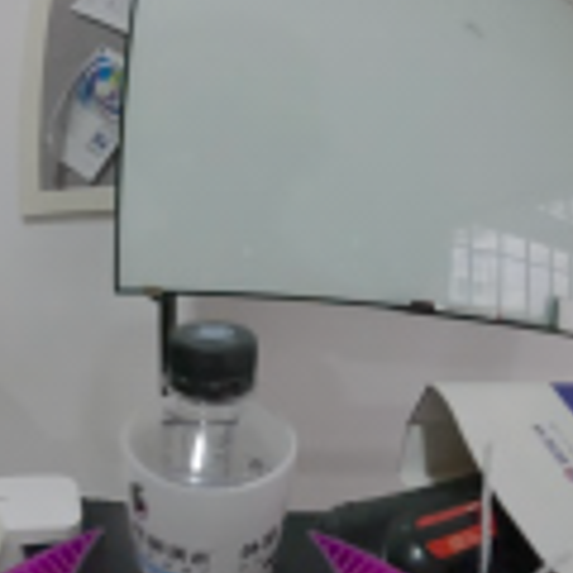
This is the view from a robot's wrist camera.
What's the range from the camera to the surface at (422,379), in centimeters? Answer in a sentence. The camera is separated from the surface at (422,379) by 113.8 centimeters.
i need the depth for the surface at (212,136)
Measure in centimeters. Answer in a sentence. The range from the camera to the surface at (212,136) is 52.4 centimeters.
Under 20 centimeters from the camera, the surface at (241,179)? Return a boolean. False
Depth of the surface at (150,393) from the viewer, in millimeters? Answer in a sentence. Relative to the camera, the surface at (150,393) sits at a depth of 1030 millimeters.
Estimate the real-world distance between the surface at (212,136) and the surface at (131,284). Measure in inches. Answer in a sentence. Measured point to point, the surface at (212,136) and the surface at (131,284) are 8.9 inches apart.
